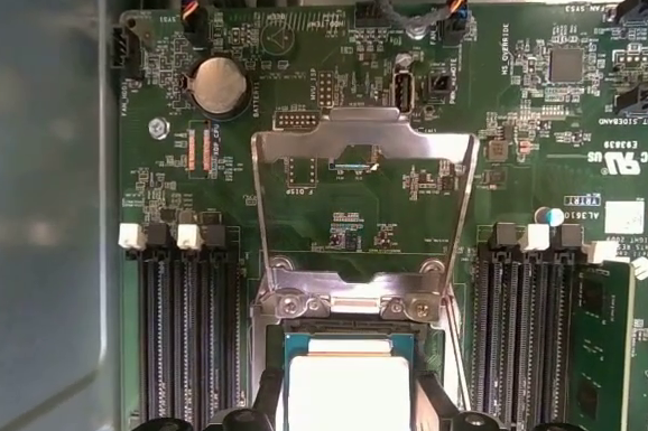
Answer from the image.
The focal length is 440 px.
The chip located at (565, 59) has a width of 11 mm.
